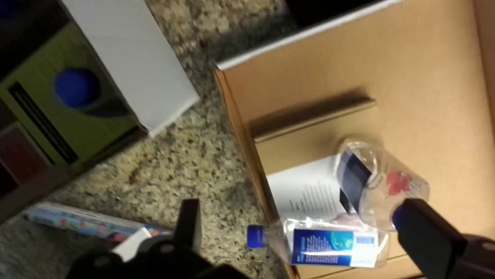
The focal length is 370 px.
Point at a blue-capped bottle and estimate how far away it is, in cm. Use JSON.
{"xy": [340, 242], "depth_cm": 46.1}
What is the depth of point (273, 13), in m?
0.463
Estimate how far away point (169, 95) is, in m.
0.354
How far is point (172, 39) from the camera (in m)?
0.480
